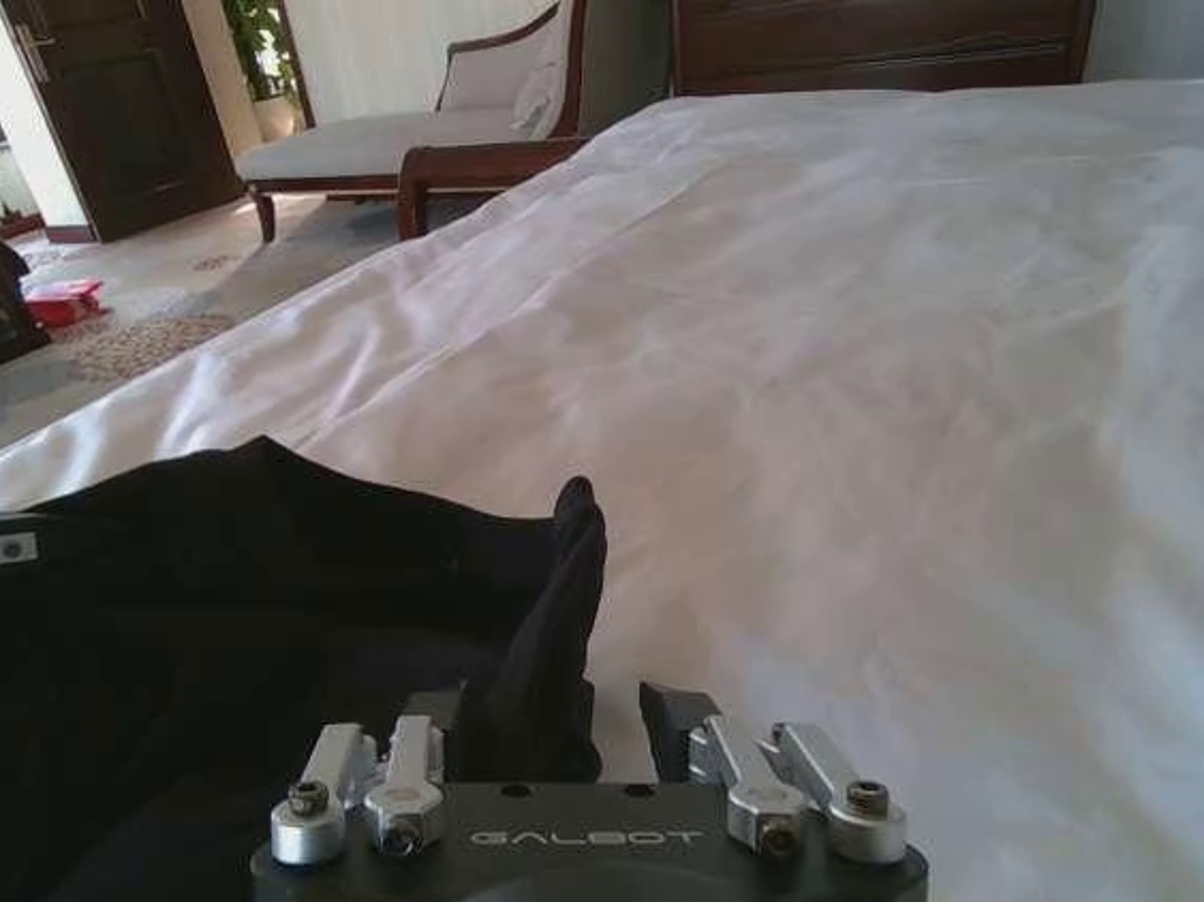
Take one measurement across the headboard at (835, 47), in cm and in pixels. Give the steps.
True size ≈ 111.4 cm
Opposite edges: (676, 47), (1085, 47)
Size in pixels = 1085 - 676 = 409 px
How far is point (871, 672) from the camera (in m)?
0.297
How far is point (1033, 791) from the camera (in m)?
0.252
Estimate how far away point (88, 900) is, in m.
0.200
